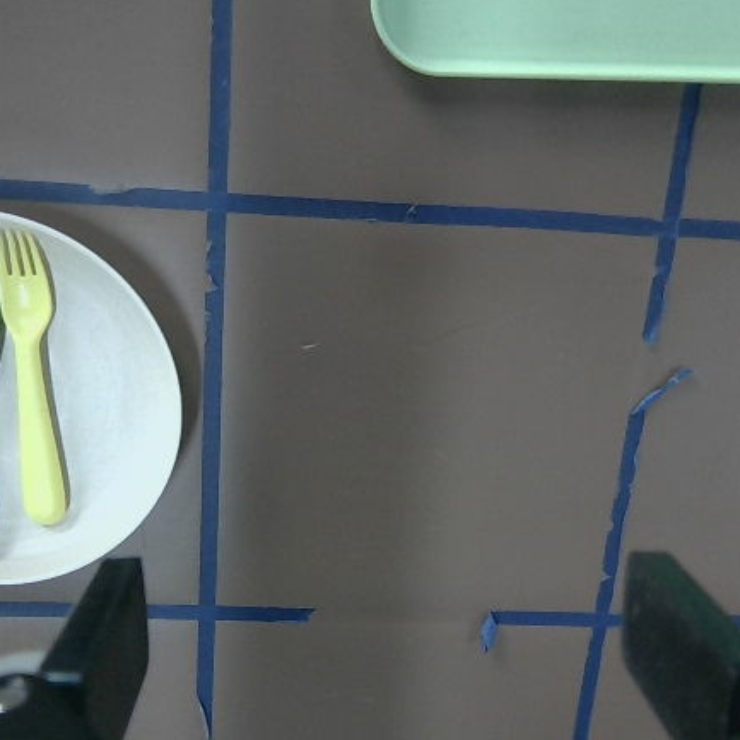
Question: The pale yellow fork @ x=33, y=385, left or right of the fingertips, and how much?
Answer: Left: 16.9 centimeters

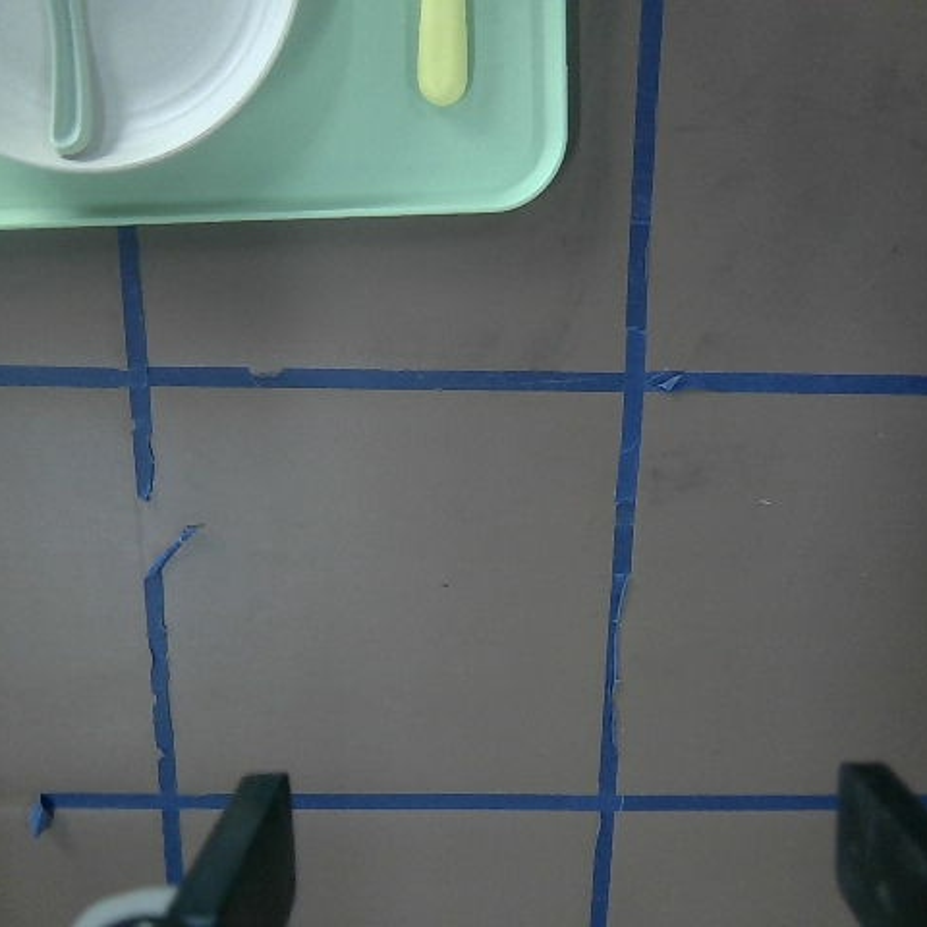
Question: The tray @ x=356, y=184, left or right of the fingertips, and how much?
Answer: Left: 7.7 centimeters

